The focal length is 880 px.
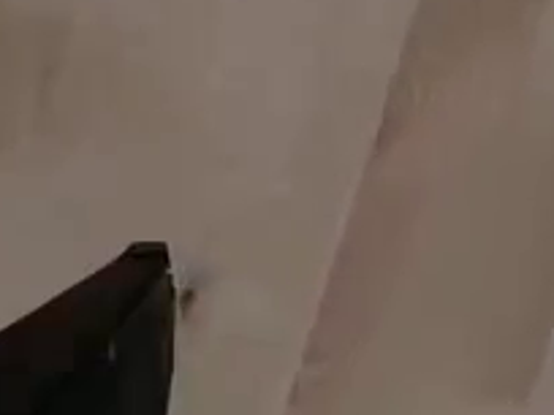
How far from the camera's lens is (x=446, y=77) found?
0.250 metres

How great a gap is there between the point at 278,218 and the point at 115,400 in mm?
159

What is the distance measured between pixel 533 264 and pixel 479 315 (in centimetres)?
2.4

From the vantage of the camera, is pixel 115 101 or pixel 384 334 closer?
pixel 115 101

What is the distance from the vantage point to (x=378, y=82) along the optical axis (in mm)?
242

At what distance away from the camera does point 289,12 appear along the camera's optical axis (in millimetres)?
227

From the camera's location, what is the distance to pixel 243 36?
0.224 m

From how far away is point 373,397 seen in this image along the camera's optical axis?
10.51 inches

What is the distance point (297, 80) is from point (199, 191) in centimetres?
3.9

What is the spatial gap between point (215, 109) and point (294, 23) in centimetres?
3.1

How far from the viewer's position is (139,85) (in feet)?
0.713

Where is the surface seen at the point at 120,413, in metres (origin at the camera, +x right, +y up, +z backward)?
(-0.015, -0.019, -0.086)

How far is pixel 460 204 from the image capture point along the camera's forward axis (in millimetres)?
262

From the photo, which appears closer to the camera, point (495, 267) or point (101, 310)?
point (101, 310)

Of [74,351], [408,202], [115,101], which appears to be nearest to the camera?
[74,351]

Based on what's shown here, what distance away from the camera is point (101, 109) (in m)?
0.215

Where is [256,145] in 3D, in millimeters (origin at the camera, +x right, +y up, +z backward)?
(-5, 17, -233)

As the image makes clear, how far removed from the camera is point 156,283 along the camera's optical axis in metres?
0.095

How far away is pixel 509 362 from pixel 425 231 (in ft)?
0.189

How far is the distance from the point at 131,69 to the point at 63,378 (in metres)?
0.153

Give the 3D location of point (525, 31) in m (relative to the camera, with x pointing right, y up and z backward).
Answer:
(0.074, 0.053, -0.256)

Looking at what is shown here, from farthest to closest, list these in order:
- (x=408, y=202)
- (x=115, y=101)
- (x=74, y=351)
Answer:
(x=408, y=202)
(x=115, y=101)
(x=74, y=351)
